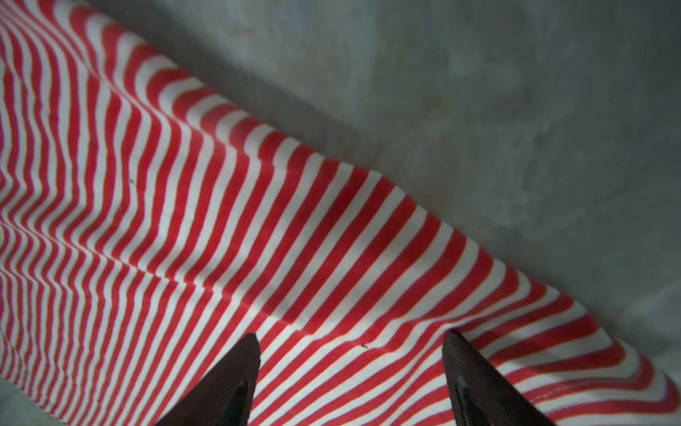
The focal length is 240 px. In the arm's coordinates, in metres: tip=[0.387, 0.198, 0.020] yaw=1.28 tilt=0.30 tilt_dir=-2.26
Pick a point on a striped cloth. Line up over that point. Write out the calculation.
Striped cloth: at (185, 233)
Going straight down, the gripper lands at: (349, 336)
Gap right in the picture ≈ -0.074 m
Gap up in the picture ≈ 0.034 m
Picture right, in the arm's axes = (cos(yaw), sin(yaw)) = (cos(1.28), sin(1.28)) = (0.287, 0.958)
Picture up, in the arm's axes = (-sin(yaw), cos(yaw)) = (-0.958, 0.287)
Move = gap right × picture right + gap up × picture up = -0.074 × (0.287, 0.958) + 0.034 × (-0.958, 0.287) = (-0.054, -0.061) m
Target = tip + move = (0.387, 0.198) + (-0.054, -0.061) = (0.333, 0.137) m
Distance to move = √((-0.054)² + (-0.061)²) = 0.081 m
Lined up before moving (within 0.02 m)? 0.081 ≥ 0.02, so no
